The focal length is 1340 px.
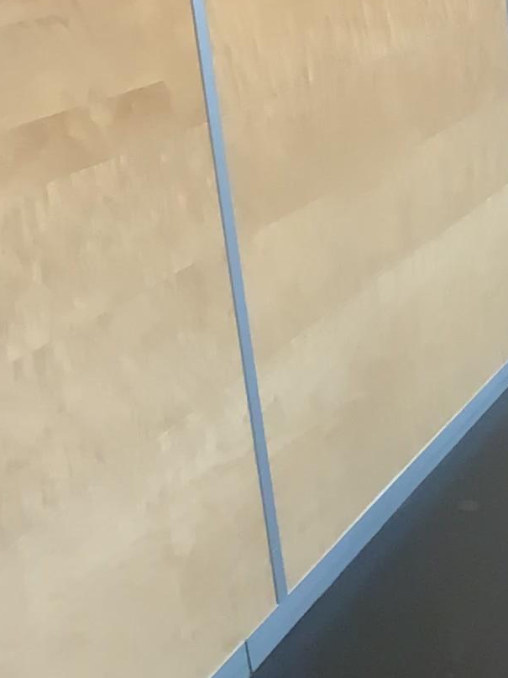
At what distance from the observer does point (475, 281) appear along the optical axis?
11.8 feet

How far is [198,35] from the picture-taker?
2375 mm

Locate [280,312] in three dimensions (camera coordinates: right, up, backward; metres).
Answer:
(0.05, 0.05, -2.70)

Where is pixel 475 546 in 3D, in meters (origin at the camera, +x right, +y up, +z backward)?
(0.49, -0.45, -2.96)

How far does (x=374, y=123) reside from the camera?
3015mm

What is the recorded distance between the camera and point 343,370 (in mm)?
2959

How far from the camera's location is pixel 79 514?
2158 mm

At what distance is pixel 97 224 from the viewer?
7.06 ft

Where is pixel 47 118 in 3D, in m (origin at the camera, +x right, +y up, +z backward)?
(-0.31, 0.33, -2.02)

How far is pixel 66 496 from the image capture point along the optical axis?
2.13m

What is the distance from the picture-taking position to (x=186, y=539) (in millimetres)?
2450

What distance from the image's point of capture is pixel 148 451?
2.32 m
